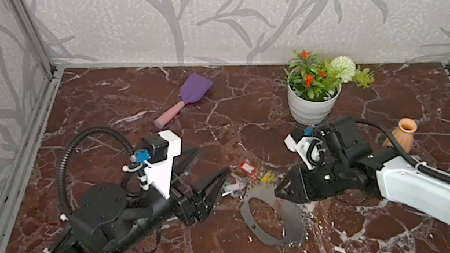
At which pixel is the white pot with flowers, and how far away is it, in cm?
(313, 87), 99.5 cm
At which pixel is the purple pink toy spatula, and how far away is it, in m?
(196, 87), 1.175 m
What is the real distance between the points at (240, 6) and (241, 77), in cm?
20.0
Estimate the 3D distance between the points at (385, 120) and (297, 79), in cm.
29.2
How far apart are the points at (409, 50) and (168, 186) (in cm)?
92.3
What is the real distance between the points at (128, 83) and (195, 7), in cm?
28.7
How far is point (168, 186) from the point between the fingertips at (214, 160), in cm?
10.6
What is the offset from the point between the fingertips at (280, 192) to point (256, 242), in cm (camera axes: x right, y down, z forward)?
-4.7, 11.0, 1.7
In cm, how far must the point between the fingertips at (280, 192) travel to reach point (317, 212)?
12.3
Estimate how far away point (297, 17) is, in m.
1.15
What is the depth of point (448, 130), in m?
1.09
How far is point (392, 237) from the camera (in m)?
0.92
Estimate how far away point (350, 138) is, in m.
0.73
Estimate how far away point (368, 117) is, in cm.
111.5
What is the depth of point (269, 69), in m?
1.23
